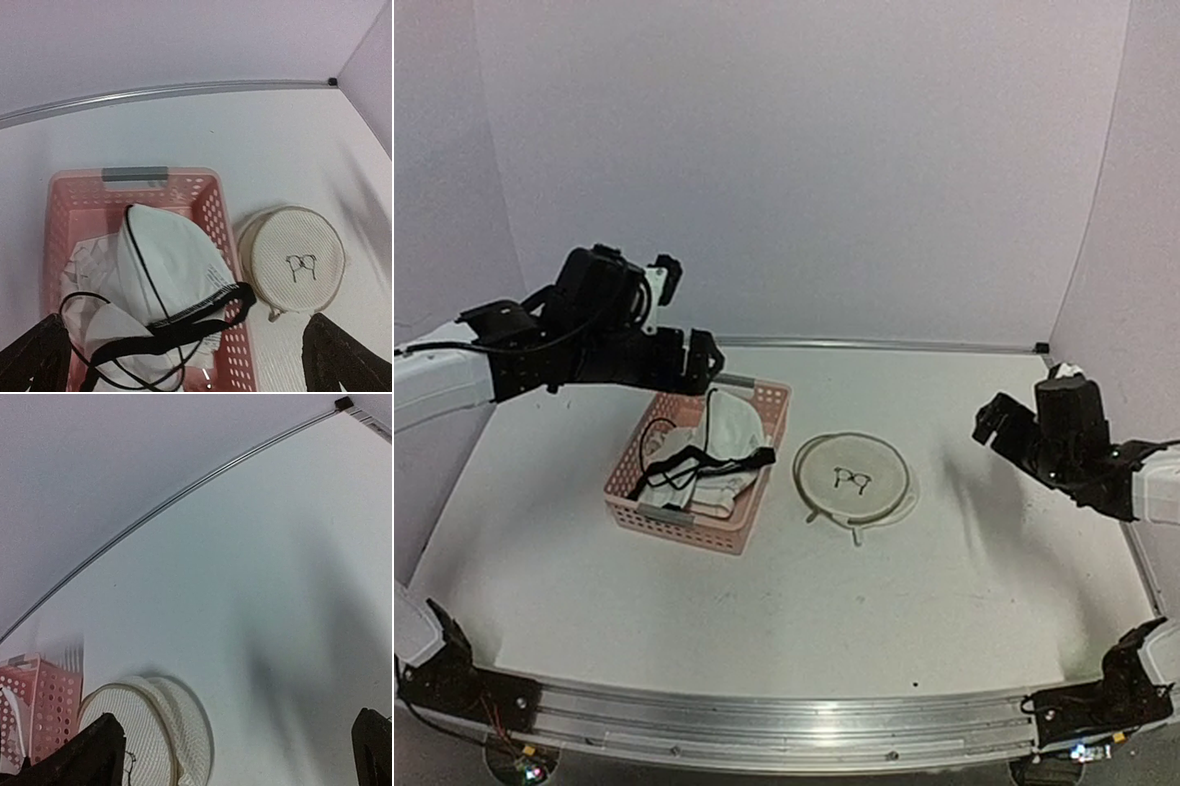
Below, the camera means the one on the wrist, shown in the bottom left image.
in-plane offset from the tool axis to the laundry bag at pixel (x=143, y=729): 94 mm to the left; 141 mm down
fingers to the laundry bag at pixel (x=143, y=729) forward along the approach axis: 96 mm
